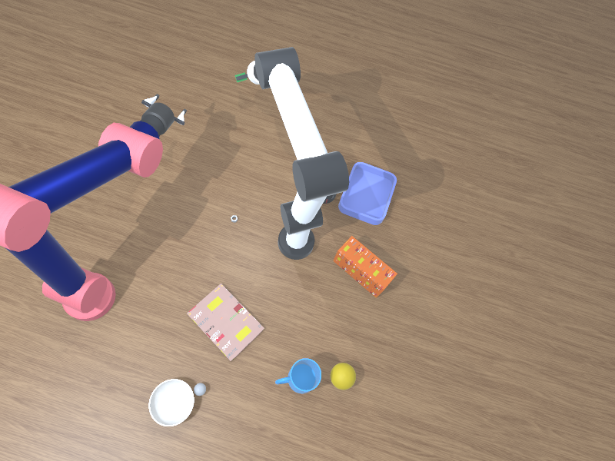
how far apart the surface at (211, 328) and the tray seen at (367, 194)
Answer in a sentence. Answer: It's about 0.65 meters.
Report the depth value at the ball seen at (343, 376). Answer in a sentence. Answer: That's 1.07 meters.
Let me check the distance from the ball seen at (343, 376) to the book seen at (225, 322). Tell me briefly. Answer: About 0.35 meters.
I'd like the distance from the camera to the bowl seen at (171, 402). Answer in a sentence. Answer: It's 1.07 meters away.
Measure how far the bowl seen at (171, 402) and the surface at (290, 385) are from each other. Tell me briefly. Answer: Around 0.31 meters.
